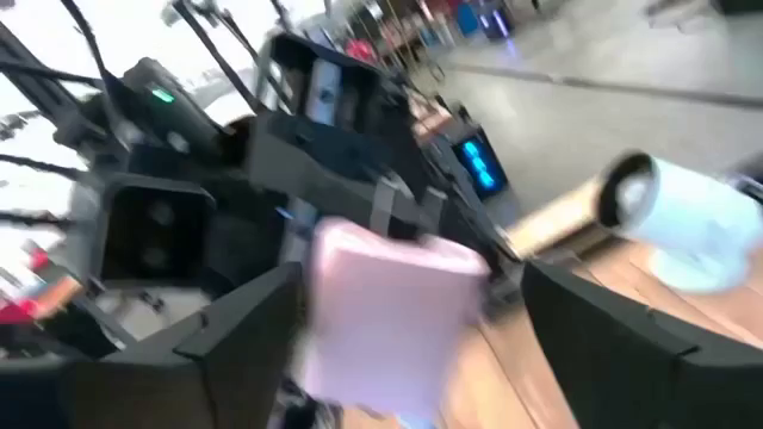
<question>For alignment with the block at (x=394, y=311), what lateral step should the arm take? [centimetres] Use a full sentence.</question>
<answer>With respect to the gripper tips, the lateral displacement of the block at (x=394, y=311) is 0.7cm left.</answer>
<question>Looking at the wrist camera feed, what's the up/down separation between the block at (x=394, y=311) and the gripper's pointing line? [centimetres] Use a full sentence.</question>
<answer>Seen from the wrist camera, the block at (x=394, y=311) sits off the gripper axis vertically, at 0.2cm down.</answer>
